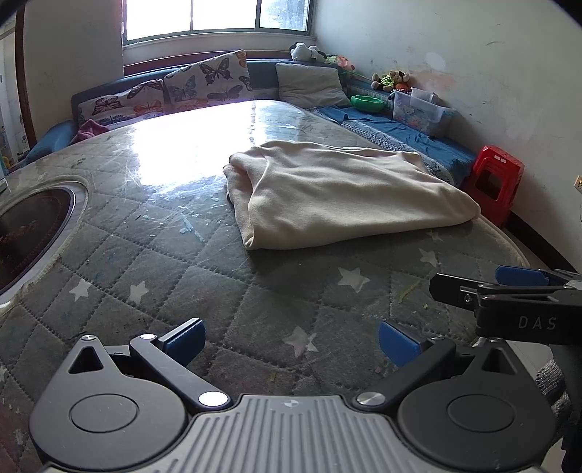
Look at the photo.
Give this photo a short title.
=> Folded cream cloth on a star-patterned table
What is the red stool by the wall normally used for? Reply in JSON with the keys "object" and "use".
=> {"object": "red stool", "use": "sitting on"}
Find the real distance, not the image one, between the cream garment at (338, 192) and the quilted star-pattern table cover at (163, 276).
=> 175 millimetres.
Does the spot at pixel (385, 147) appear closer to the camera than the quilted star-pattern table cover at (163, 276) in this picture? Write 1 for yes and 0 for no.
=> 0
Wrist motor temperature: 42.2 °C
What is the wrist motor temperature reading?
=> 42.2 °C
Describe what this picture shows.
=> A folded cream cloth lies on a table with a dark grey star-patterned cover, with black and blue gripper parts in front and cushions, a plastic box and a red stool behind.
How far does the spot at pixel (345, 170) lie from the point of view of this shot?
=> 287 millimetres.
